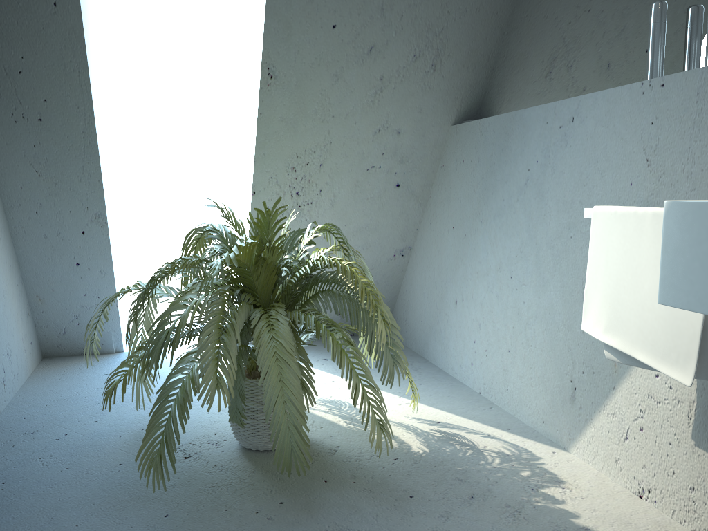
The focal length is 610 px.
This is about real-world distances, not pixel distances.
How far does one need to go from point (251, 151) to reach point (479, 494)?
1.85m

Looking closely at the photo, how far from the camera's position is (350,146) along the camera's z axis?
2.90 m

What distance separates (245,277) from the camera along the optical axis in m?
2.05

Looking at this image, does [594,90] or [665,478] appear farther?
[594,90]

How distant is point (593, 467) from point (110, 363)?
8.03ft

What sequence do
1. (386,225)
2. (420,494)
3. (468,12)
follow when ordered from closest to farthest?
1. (420,494)
2. (468,12)
3. (386,225)

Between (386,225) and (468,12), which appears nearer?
(468,12)

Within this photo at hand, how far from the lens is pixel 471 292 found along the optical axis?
2825mm

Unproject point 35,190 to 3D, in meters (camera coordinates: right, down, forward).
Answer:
(-1.39, -0.33, 2.68)

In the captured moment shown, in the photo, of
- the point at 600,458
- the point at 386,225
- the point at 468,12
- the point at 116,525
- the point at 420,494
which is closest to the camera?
the point at 116,525

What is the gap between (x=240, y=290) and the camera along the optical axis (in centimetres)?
205

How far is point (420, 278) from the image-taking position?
3404 mm

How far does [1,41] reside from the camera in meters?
2.23

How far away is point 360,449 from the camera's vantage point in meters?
2.18

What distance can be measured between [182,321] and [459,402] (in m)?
1.34

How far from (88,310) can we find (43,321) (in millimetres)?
232

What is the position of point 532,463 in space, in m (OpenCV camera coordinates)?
(0.60, 0.67, 2.07)

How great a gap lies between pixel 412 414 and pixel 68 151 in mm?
1817

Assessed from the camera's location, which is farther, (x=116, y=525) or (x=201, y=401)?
(x=201, y=401)

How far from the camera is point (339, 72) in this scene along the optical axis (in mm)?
2631

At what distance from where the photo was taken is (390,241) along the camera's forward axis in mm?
3405

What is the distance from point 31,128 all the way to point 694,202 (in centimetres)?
240

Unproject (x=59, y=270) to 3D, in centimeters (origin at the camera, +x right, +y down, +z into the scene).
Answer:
(-145, 3, 301)
